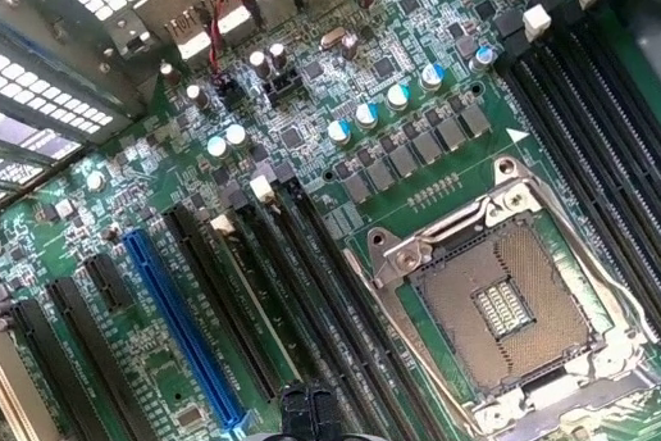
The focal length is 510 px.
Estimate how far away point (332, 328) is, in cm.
20.7
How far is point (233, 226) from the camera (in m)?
0.202
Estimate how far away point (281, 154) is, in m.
0.210
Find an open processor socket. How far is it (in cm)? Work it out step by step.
Pixel: (495, 295)
Edge pixels: (447, 214), (578, 407)
Apparent size = sqrt((578 - 447)^2 + (407 - 214)^2) = 233 px
Physical size: about 8.6 cm
Distance = focal length * physical size / apparent size = 510 * 8.6 / 233 = 18.8 cm
